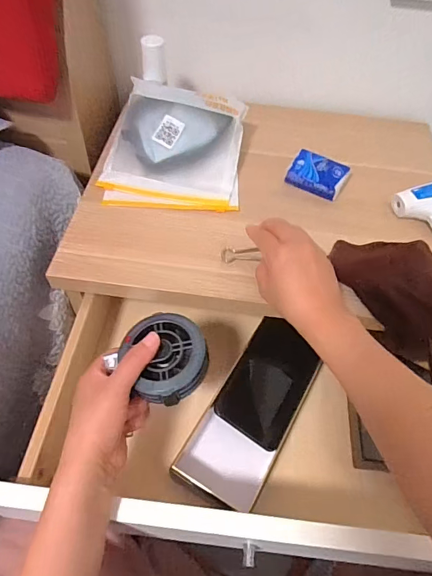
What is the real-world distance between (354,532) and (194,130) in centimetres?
48.1

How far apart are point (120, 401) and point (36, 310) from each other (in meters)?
0.204

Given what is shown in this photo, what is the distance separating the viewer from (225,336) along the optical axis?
569 mm

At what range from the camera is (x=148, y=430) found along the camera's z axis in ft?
1.569

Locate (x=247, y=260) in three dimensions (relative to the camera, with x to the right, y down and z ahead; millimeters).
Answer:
(37, -33, 483)

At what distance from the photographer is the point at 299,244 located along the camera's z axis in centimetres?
39.9

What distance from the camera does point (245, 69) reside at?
0.681 meters

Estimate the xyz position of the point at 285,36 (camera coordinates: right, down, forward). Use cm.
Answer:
(10.7, -38.7, 63.5)

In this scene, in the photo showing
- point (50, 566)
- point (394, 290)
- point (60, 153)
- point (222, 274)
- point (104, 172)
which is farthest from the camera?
point (60, 153)

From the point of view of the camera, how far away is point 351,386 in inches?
13.55

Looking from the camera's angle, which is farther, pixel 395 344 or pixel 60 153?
pixel 60 153

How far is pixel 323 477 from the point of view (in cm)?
45.8

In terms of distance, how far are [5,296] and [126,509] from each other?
0.250 m

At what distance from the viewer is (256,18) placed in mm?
633

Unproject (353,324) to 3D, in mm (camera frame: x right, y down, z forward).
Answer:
(122, 32, 365)

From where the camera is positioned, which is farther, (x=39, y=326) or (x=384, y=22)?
(x=384, y=22)

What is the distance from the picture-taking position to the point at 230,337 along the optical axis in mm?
567

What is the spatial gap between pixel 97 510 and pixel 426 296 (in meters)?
0.365

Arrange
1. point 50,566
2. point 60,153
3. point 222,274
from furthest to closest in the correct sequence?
point 60,153 > point 222,274 > point 50,566

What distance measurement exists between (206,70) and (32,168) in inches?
13.76

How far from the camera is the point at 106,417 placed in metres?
0.343

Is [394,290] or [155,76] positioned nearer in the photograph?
[394,290]

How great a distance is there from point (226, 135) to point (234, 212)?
0.371ft
